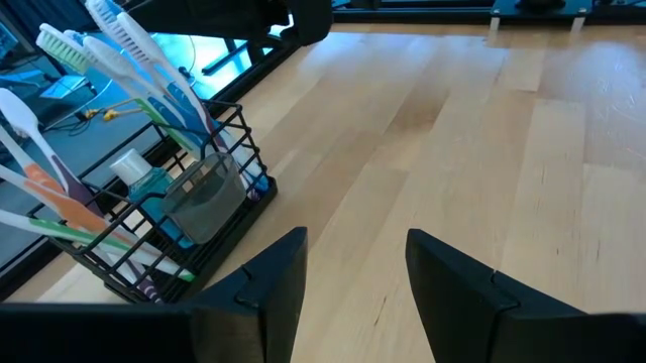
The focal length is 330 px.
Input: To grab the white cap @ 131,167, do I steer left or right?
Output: Left
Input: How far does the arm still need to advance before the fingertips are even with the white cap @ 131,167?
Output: 14.2 cm
